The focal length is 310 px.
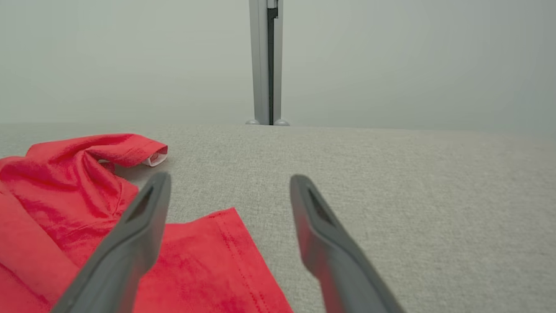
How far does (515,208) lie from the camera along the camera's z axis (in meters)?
0.28

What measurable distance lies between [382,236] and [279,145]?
0.554 ft

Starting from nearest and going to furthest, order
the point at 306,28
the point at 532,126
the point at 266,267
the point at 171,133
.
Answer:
the point at 266,267
the point at 171,133
the point at 306,28
the point at 532,126

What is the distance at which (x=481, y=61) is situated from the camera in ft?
2.05

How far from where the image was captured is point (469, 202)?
11.16 inches

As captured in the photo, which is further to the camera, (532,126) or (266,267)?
(532,126)

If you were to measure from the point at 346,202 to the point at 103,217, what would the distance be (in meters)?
0.21

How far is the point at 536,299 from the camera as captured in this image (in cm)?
20.2

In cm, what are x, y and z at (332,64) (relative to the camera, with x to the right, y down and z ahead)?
(10.9, -19.0, 65.4)

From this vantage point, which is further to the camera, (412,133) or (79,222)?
(412,133)

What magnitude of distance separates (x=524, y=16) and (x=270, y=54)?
17.94 inches

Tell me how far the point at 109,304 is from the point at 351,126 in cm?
69.8

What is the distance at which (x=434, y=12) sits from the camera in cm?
59.1

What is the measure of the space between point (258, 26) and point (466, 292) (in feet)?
1.89

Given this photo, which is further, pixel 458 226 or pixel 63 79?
pixel 63 79

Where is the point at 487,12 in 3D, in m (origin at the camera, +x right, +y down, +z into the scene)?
(0.368, -0.255, 0.582)

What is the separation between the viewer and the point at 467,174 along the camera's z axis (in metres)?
0.32

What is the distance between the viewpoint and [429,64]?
637 mm

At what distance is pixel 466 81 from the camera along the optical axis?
0.65 metres

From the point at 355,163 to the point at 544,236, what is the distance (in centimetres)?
16.0

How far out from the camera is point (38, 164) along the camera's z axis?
0.26m

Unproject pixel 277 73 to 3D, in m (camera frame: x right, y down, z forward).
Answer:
(-0.003, -0.182, 0.674)

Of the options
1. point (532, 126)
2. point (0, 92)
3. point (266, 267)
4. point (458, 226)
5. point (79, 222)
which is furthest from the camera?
point (0, 92)
